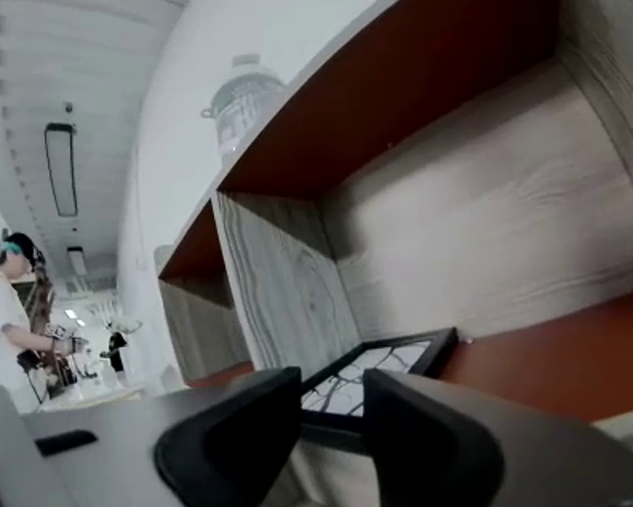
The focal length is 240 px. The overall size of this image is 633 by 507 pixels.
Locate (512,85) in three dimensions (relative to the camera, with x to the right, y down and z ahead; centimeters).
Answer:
(16.5, -14.5, 14.4)

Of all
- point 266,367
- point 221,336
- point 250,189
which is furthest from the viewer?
point 221,336

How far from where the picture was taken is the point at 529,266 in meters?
0.153

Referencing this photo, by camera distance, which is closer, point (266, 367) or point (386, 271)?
point (266, 367)

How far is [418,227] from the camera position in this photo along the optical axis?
22.0 cm

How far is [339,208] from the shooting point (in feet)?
0.921

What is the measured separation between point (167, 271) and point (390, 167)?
1.286 feet

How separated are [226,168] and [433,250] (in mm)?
200

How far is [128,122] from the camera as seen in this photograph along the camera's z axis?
158.2 cm

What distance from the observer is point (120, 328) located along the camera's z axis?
1.087 meters

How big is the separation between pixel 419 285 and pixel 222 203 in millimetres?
201

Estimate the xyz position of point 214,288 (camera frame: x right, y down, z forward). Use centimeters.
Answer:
(-21.1, 7.3, 48.3)

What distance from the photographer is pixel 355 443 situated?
99 millimetres

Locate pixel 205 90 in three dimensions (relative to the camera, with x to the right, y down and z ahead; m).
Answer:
(-0.311, -0.448, 0.566)

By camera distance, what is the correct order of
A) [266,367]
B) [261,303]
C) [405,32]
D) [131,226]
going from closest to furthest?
[405,32]
[266,367]
[261,303]
[131,226]

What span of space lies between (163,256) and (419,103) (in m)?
0.480

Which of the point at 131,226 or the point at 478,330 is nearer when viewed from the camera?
the point at 478,330

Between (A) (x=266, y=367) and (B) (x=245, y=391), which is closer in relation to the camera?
(B) (x=245, y=391)

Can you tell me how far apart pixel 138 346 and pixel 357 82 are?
1.865 meters

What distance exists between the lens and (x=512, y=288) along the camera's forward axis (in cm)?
16.4

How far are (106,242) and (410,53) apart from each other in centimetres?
439.1

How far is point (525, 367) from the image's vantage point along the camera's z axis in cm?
10.7

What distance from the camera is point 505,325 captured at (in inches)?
6.60
